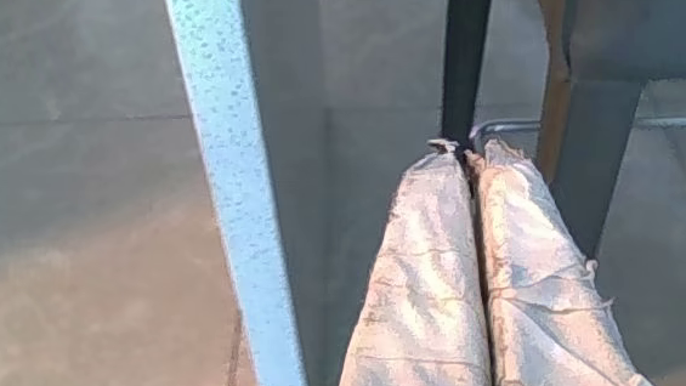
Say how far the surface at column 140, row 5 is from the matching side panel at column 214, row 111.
105.5 cm.
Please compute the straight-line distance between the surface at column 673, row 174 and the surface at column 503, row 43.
38.7 cm.
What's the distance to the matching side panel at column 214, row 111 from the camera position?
47.5 cm.
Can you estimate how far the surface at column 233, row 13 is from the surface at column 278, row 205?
15.7 cm.
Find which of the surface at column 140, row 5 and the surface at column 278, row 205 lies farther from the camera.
The surface at column 140, row 5.
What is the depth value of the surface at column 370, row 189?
106.5 cm.
